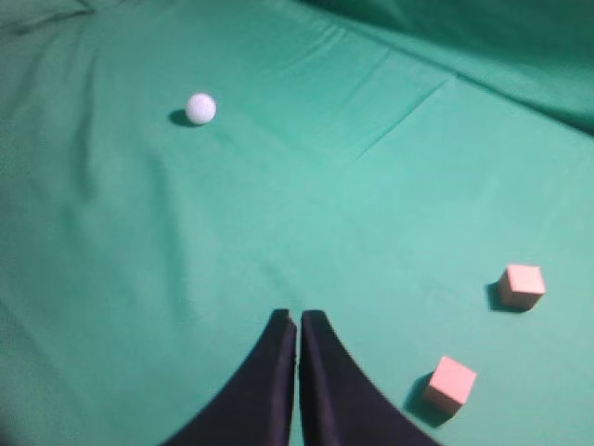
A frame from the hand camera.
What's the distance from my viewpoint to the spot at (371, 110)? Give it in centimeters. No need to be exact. Around 70cm.
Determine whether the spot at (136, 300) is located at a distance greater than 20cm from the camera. Yes.
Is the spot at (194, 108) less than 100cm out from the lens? Yes.
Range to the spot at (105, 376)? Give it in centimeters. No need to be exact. Around 41cm.
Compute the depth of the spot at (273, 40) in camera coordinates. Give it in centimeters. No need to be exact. Around 83cm.
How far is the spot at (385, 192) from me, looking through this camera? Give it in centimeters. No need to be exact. Around 58cm.
